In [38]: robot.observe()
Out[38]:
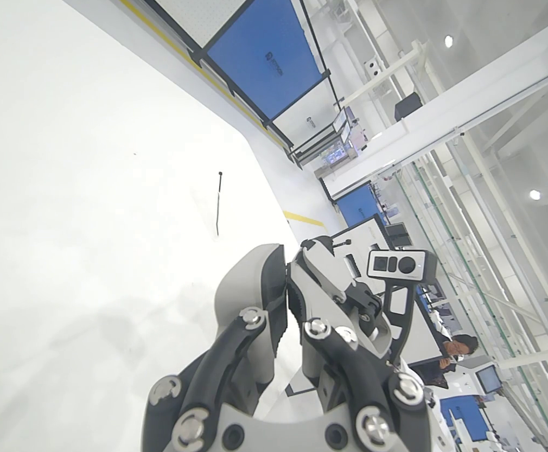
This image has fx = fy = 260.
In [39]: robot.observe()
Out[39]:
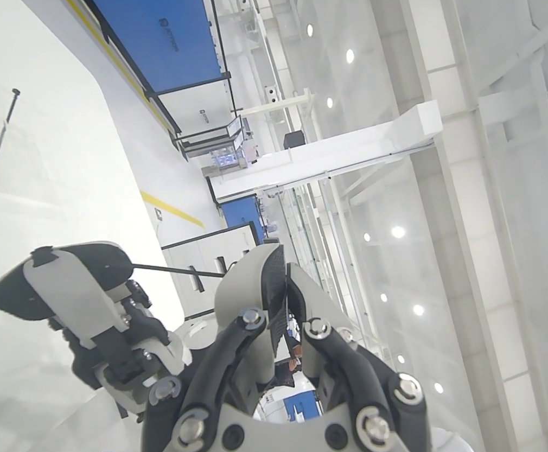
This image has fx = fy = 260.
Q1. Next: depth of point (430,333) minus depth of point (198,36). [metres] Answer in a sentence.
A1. The depth of point (430,333) minus the depth of point (198,36) comes out to 1.24 m.

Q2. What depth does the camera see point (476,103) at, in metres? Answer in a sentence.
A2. The distance from the camera to point (476,103) is 2.91 m.

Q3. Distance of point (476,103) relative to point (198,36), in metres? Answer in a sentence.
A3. Point (198,36) and point (476,103) sit about 3.01 m from each other.

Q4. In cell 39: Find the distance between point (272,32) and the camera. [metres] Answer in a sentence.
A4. The distance from the camera to point (272,32) is 4.91 m.

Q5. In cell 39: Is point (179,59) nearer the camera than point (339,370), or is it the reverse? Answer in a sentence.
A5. Comparing point (179,59) with point (339,370), the nearer to the camera is point (339,370).

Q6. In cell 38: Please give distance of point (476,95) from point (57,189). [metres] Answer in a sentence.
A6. The vector from point (476,95) to point (57,189) has a length of 4.03 m.

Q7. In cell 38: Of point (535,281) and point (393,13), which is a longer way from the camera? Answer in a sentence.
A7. Seen from the camera, of point (535,281) and point (393,13) the further one is point (393,13).

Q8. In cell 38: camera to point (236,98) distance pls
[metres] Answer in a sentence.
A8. The z-distance from the camera to point (236,98) is 2.74 m.

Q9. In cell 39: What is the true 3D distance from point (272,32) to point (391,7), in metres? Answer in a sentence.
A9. The real-world distance between point (272,32) and point (391,7) is approximately 2.26 m.

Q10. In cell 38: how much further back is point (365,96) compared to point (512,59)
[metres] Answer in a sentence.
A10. The additional distance from the camera to point (365,96), beyond point (512,59), is 1.80 m.

